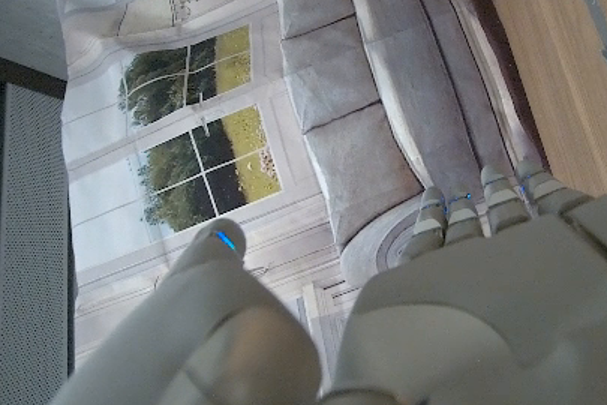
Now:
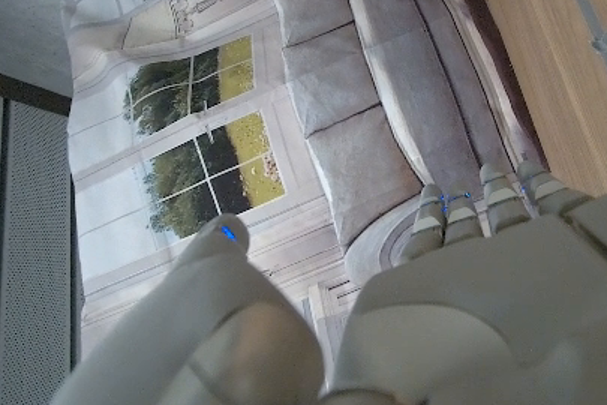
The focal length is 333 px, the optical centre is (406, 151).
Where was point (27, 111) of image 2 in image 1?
[24, 95]
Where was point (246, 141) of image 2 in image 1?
[242, 135]
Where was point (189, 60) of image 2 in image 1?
[186, 50]
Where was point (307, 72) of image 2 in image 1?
[306, 66]
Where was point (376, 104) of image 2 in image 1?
[376, 101]
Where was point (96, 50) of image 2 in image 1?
[91, 36]
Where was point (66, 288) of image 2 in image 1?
[64, 273]
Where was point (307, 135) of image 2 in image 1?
[305, 131]
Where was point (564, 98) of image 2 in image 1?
[569, 104]
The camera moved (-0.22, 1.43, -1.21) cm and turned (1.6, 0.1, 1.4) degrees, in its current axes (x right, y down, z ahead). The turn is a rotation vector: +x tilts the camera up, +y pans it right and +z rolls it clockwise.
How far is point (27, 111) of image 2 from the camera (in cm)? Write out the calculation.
Same point in image 1: (24, 95)
Lens distortion: small
With the camera's turn undone = (24, 95) rotated by (-1.6, -0.1, -1.4) degrees = (23, 114)
Parallax in x = 23 − 27 = -4 px, too small to triangulate
Depth by eye ≈ 117.1 cm
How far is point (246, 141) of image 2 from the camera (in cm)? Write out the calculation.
Same point in image 1: (242, 135)
Lens distortion: small
With the camera's turn undone = (242, 135) rotated by (-1.6, -0.1, -1.4) degrees = (241, 148)
Parallax in y = 148 − 141 = 7 px, too small to triangulate
Depth by eye ≈ 60.1 cm
